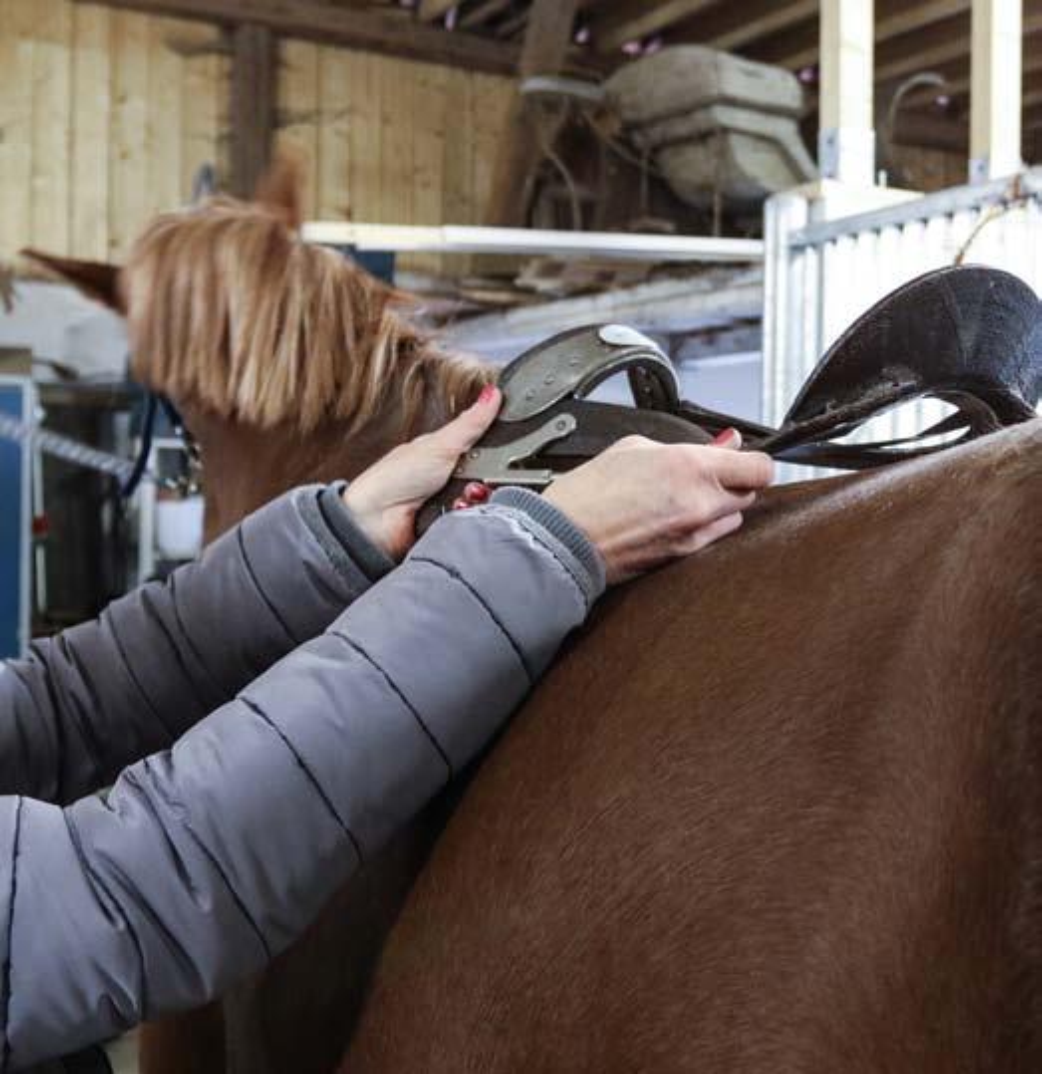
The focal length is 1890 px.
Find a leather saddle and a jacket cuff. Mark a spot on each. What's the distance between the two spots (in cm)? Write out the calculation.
Leather saddle: at (839, 397), depth ~ 132.3 cm
Jacket cuff: at (556, 533), depth ~ 123.8 cm
Difference across the image ~ 22.1 cm
Depth difference = 132.3 - 123.8 = 8.5 cm
Distance = sqrt(difference across the image**2 + depth difference**2) = sqrt(22.1**2 + 8.5**2) = 23.7 cm
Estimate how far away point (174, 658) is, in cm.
147.4
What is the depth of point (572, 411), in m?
1.37
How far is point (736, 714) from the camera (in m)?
1.12
